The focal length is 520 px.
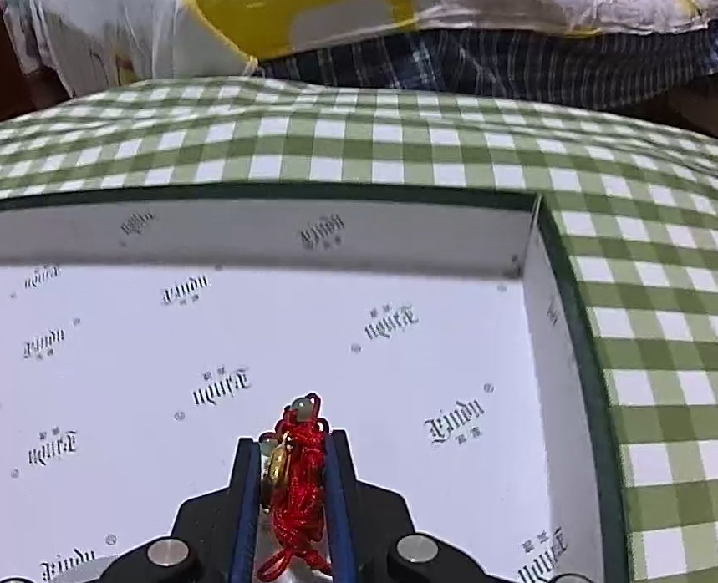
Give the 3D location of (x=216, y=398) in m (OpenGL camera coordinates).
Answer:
(-0.044, -0.033, -0.152)

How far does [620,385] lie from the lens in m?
0.156

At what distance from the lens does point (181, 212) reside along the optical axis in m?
0.184

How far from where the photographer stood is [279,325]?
0.174 meters

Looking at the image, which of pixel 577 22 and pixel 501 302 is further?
pixel 577 22

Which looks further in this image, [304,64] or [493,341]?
[304,64]

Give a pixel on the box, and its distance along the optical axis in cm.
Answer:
(221, 200), 18.0 cm

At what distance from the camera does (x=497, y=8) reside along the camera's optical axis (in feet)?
1.694

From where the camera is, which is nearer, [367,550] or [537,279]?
[367,550]

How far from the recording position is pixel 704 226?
0.220 m

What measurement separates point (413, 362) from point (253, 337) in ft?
0.177

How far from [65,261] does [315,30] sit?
1.064 feet

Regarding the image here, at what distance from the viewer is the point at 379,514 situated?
8.3 centimetres

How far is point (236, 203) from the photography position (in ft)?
0.590

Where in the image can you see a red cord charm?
(296, 490)

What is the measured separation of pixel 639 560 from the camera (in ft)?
0.374

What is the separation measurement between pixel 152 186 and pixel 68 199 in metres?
0.041

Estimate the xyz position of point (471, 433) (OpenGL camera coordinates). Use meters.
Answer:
(0.034, -0.041, -0.143)

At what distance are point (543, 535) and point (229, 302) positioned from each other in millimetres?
130
